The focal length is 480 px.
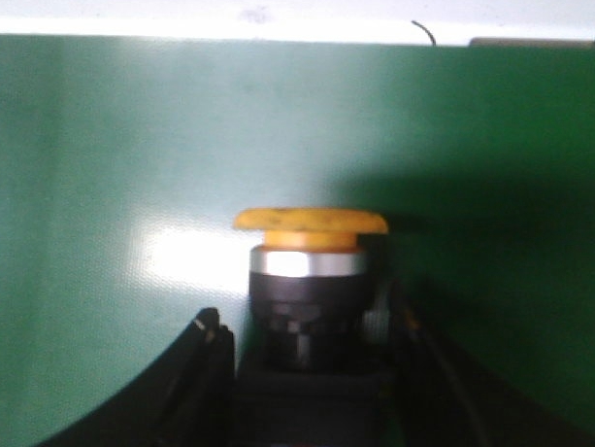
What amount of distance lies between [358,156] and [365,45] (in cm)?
3.2

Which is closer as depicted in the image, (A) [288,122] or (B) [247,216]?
(B) [247,216]

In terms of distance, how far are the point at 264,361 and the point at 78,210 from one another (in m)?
0.08

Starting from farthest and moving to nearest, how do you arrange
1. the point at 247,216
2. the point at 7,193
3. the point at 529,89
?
the point at 7,193, the point at 529,89, the point at 247,216

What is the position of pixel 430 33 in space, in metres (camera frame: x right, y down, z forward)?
(0.038, -0.054, 0.137)

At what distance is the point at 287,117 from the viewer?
137 mm

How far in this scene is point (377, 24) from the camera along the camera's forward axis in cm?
14.0

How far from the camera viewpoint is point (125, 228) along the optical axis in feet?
0.47

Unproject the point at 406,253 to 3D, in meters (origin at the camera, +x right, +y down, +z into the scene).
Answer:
(0.030, 0.008, 0.132)

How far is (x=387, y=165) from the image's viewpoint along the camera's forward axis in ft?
0.44

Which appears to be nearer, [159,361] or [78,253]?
[159,361]

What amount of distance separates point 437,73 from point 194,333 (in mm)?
94

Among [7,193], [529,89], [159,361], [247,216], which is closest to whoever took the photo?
[159,361]

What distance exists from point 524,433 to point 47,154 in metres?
0.14

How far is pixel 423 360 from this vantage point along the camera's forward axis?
0.286 feet

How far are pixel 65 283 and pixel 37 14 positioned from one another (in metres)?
0.09

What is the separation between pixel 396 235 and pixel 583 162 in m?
0.05

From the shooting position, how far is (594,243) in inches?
4.93

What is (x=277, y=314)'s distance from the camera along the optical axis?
0.10 meters

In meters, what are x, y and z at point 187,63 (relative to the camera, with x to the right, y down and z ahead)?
(-0.033, -0.048, 0.142)

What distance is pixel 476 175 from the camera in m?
0.13

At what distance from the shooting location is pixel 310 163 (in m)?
0.14

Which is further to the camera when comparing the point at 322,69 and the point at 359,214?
the point at 322,69
